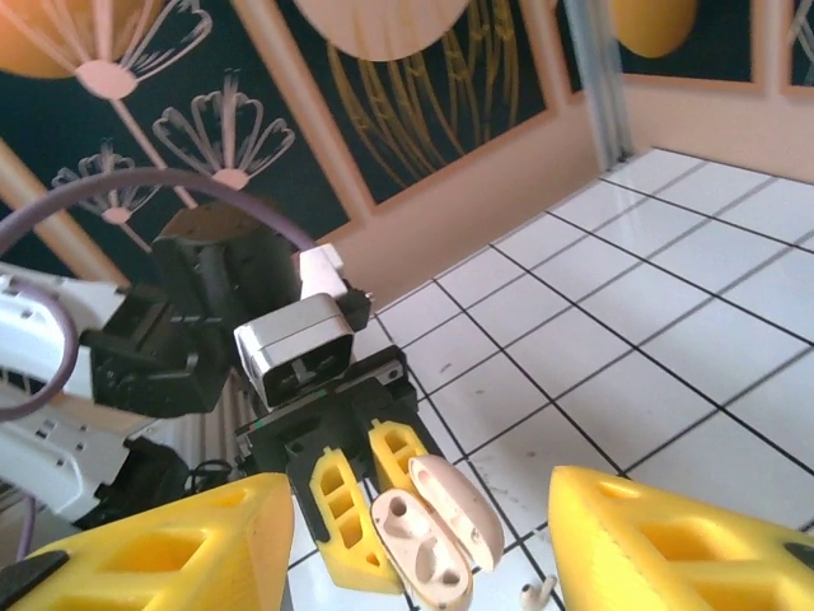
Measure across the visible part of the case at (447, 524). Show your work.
True size: about 4.3 cm
Opposite edges: (399, 573), (479, 493)
Apparent size = sqrt((479 - 399)^2 + (573 - 493)^2) = 113 px
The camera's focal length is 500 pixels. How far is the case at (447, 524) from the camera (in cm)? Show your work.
Depth = focal length * true size / apparent size = 500 * 4.3 / 113 = 19.0 cm
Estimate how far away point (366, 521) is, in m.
0.211
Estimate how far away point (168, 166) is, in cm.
63.3
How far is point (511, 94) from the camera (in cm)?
74.6
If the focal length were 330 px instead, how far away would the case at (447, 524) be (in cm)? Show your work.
Depth = focal length * true size / apparent size = 330 * 4.3 / 113 = 12.6 cm
